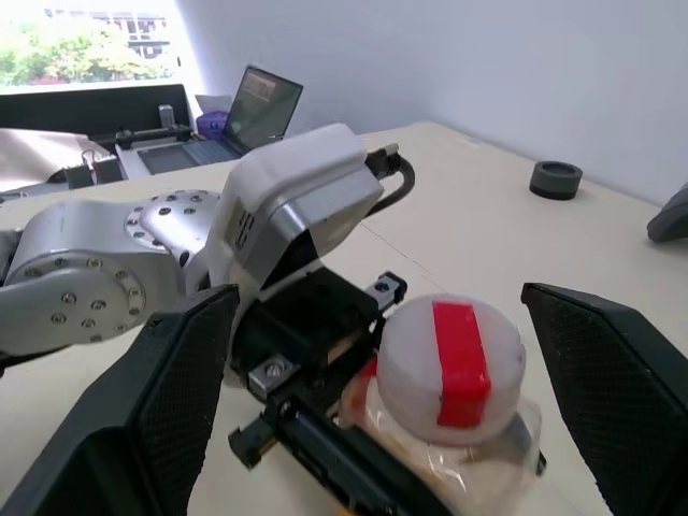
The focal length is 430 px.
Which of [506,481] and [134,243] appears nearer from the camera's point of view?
[506,481]

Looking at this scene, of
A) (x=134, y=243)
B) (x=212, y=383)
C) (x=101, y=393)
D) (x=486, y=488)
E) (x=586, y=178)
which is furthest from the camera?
(x=586, y=178)

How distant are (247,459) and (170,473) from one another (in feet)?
0.25

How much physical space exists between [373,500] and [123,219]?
166 mm

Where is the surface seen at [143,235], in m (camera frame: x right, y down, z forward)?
(-0.092, -0.010, 0.197)

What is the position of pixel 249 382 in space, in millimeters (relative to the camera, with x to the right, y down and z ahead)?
(-31, 43, 146)

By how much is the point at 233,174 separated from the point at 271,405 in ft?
0.24

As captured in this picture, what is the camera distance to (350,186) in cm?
12.5

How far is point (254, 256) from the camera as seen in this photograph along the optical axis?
0.412 ft

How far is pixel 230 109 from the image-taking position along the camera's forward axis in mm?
1073

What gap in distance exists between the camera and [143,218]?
20.2cm

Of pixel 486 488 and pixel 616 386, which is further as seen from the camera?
pixel 486 488

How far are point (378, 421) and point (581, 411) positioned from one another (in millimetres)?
61

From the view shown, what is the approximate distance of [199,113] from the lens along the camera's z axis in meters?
1.21

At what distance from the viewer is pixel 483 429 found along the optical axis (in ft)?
0.38

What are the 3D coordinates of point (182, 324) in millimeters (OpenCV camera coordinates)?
(-28, 12, 75)

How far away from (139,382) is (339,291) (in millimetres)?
114

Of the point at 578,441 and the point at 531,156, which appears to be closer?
the point at 578,441

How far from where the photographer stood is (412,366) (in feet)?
0.37

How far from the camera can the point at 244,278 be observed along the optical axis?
139 mm

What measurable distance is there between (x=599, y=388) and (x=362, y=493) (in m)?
0.07

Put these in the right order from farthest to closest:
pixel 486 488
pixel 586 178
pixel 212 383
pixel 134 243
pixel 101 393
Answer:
pixel 586 178 → pixel 134 243 → pixel 486 488 → pixel 212 383 → pixel 101 393

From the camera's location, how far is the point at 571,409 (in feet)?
0.28
